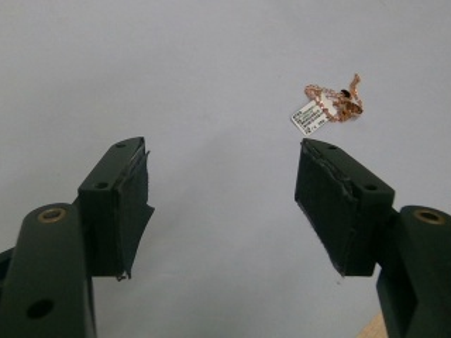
- How much is the width of the white tag located at 309,117?
- 1.4 cm, roughly.
- camera to the white tag located at 309,117 distance pls
- Maybe 18.4 cm.
